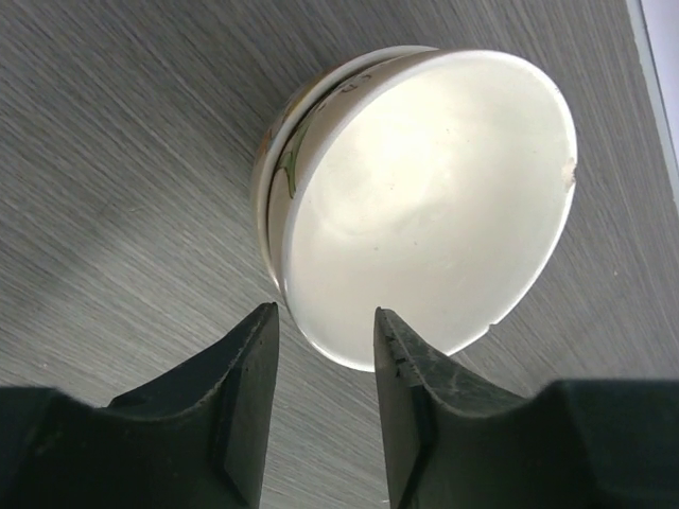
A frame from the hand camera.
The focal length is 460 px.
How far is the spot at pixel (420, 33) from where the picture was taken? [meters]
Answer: I'd estimate 0.221 meters.
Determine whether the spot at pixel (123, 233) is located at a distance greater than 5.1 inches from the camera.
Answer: Yep
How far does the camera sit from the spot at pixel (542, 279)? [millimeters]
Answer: About 335 millimeters.
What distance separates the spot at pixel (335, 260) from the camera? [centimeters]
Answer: The camera is 20.1 centimeters from the spot at pixel (335, 260).
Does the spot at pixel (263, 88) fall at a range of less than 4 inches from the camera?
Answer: Nope
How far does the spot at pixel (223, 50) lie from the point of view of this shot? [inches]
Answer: I'd estimate 7.4 inches.
